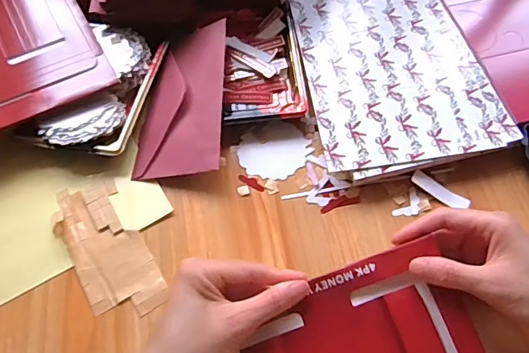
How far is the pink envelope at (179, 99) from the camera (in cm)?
47.5
